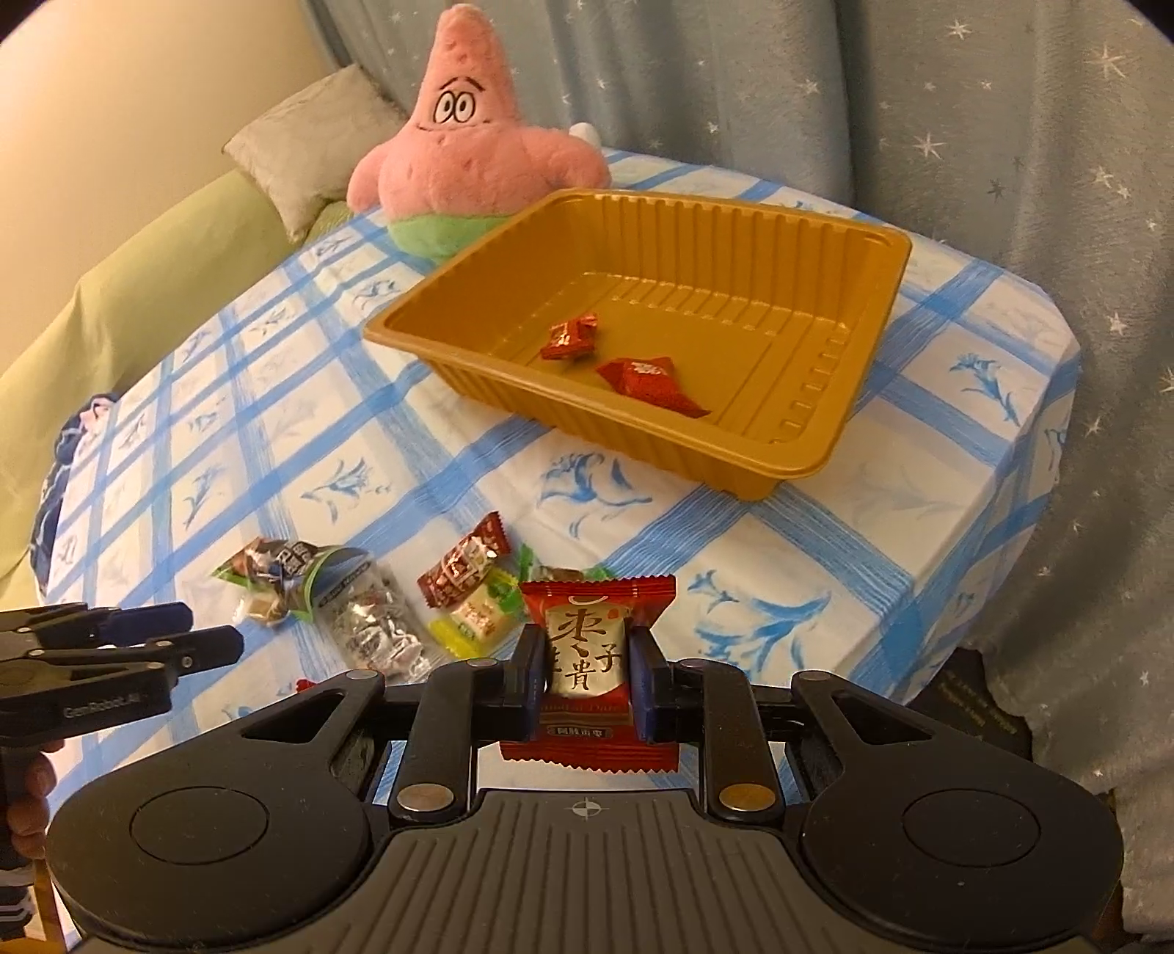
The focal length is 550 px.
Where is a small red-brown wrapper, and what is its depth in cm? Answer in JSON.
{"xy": [467, 564], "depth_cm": 25.3}
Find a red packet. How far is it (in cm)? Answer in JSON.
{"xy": [585, 723], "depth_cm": 12.4}
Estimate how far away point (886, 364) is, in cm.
28.7
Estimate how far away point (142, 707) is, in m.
0.151
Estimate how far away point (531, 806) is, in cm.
5.7
